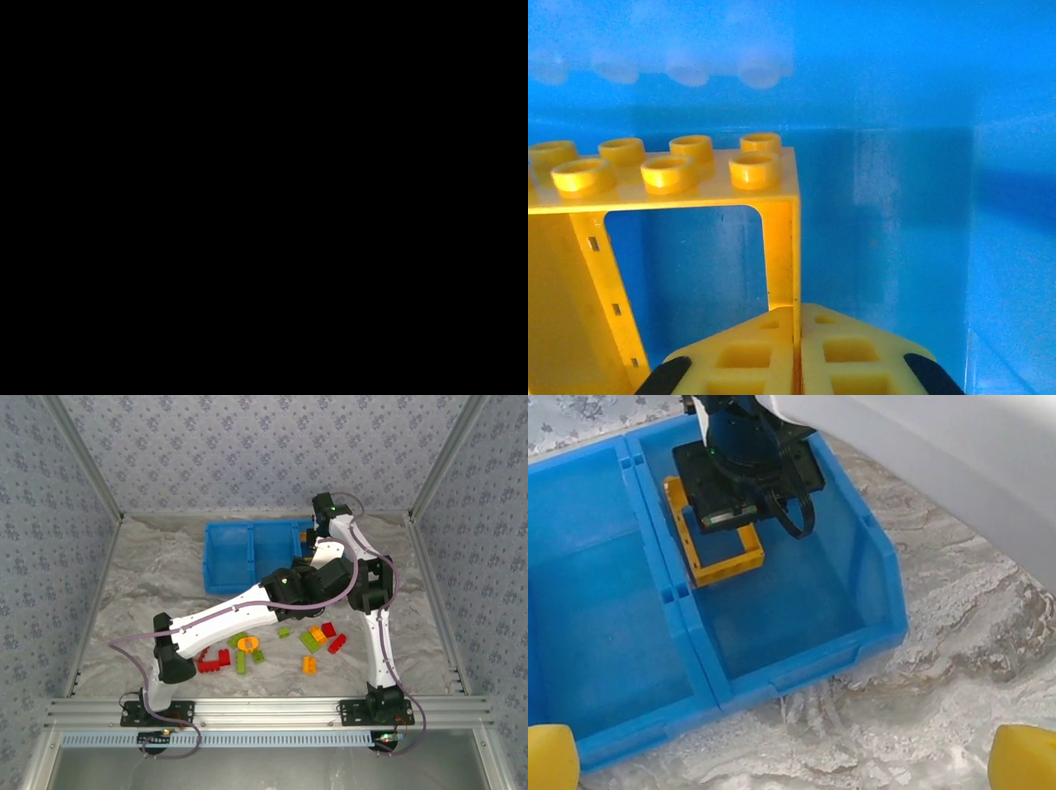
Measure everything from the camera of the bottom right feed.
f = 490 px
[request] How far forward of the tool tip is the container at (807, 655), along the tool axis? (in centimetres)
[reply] 22.9
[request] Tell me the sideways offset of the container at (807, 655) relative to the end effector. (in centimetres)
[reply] right by 1.9
